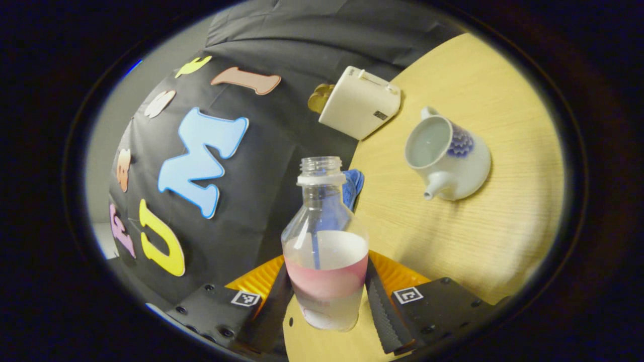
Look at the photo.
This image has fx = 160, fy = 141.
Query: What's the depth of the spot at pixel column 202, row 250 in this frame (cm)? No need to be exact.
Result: Around 42 centimetres.
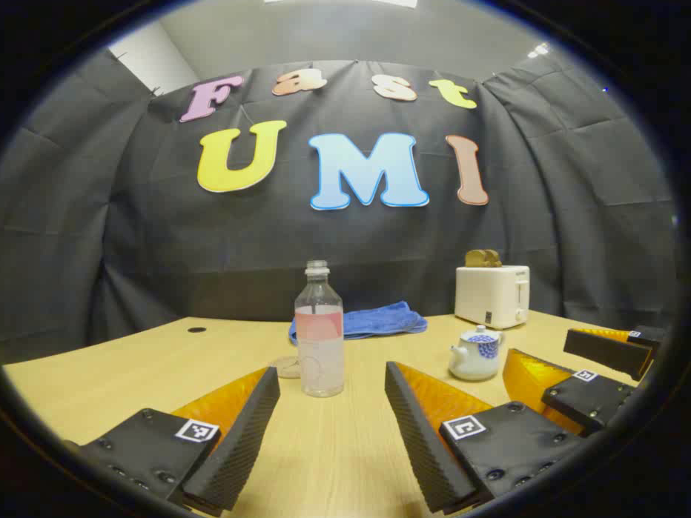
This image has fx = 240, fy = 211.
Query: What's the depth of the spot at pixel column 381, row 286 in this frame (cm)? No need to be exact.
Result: Around 74 centimetres.
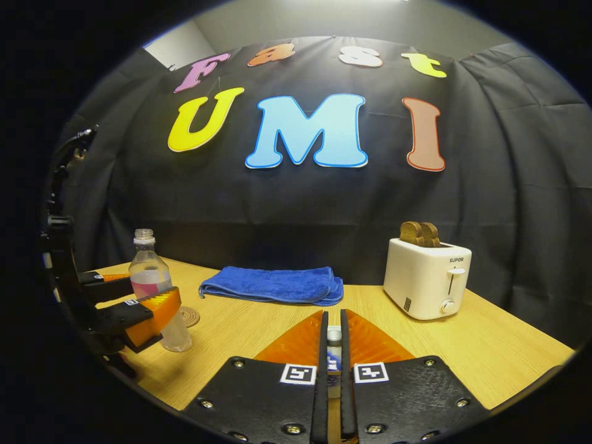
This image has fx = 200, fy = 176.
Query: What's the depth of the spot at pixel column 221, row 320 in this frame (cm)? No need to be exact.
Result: Around 32 centimetres.
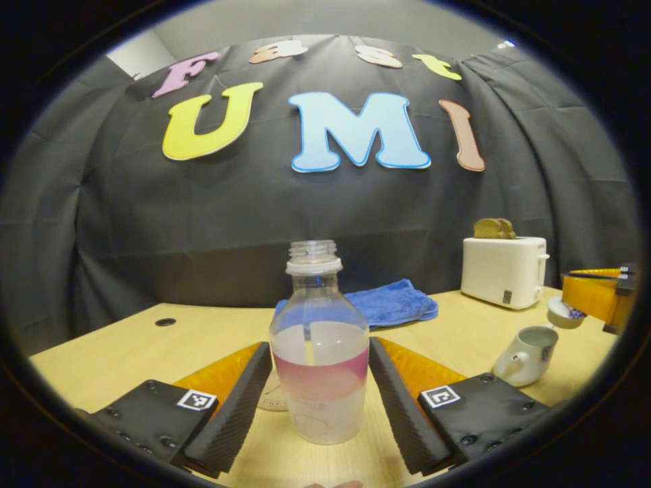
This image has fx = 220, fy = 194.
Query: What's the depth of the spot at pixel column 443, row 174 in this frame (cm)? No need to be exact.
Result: Around 55 centimetres.
